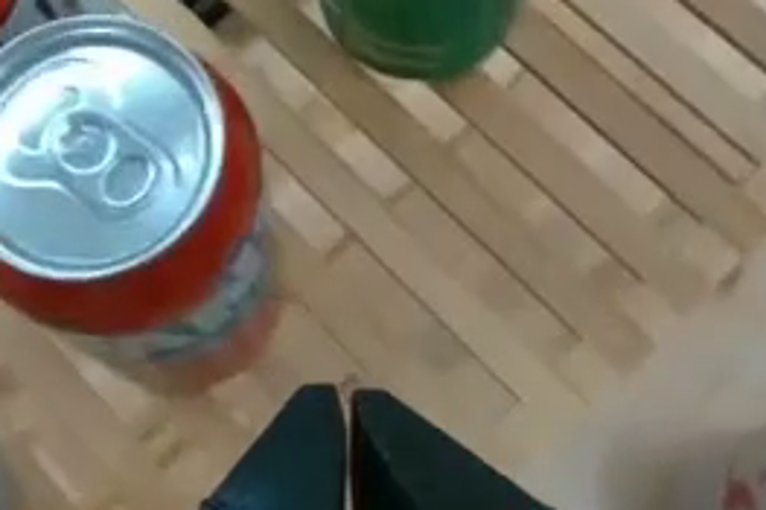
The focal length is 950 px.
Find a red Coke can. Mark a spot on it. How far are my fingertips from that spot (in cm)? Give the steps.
Where the fingertips would meet: pixel (346, 427), depth: about 11.0 cm
Red Coke can: pixel (106, 153), depth: about 17.8 cm
Ahead = object depth - fingertip depth = 17.8 - 11.0 = 6.8 cm
Right of the fingertips: about -3.9 cm
Down from the fingertips: about -4.0 cm
Distance = sqrt(ahead^2 + right^2 + down^2) = sqrt(6.8^2 + (-3.9)^2 + (-4.0)^2) = 8.8 cm
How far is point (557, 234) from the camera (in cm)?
29.5
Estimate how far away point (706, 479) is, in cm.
38.5
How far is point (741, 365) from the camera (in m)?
0.439
